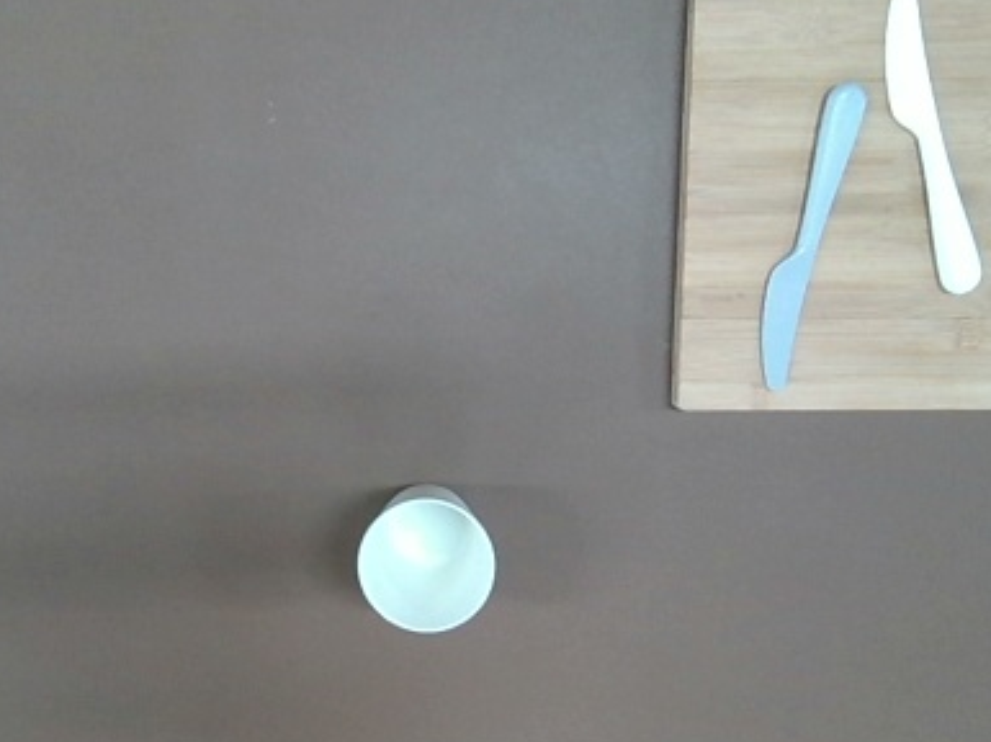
Tell me the width of the cup at (426, 562) in the real world. Give it in centimetres. Answer: 8.4 cm.
From the camera, how far is the cup at (426, 562)? Give it in centimetres. Answer: 60.0 cm.
